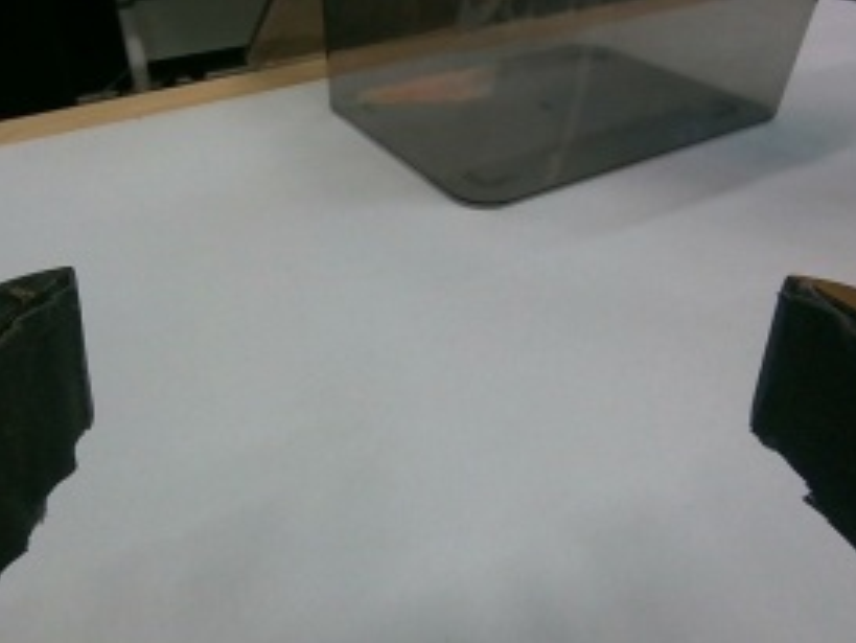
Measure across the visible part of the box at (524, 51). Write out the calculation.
True size ≈ 25.2 cm
Endpoints: (331, 67), (803, 29)
Size in the image = √((803 − 331)² + (67 − 29)²) = 474 px
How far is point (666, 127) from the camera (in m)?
0.35
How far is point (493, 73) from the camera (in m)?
0.28
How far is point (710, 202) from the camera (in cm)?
32.2
